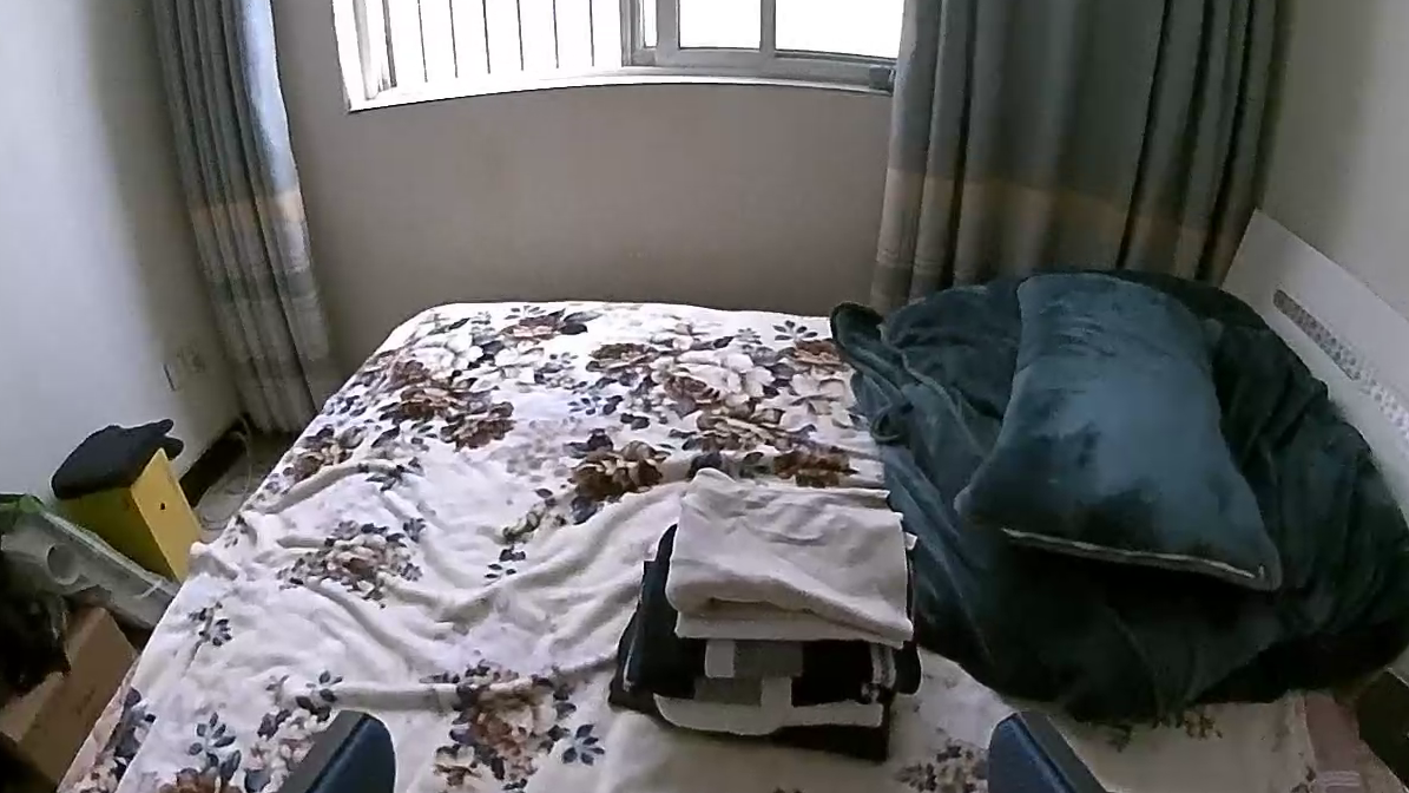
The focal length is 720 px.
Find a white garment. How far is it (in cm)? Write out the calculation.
Pixel: (791, 562)
Endpoints: (672, 551), (907, 561)
Apparent size = √((907 − 672)² + (561 − 551)²) = 235 px
Physical size ≈ 23.6 cm
Distance from the camera = focal length × physical size ÷ apparent size = 720 × 23.6 ÷ 235 = 72.3 cm
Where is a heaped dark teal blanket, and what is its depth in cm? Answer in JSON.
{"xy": [1273, 607], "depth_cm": 66.6}
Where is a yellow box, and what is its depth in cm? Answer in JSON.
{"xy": [137, 511], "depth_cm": 131.1}
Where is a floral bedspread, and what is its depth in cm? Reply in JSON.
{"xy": [492, 552], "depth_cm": 95.9}
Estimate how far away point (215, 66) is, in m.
1.327
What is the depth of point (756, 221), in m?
1.620
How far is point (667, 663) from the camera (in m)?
0.718
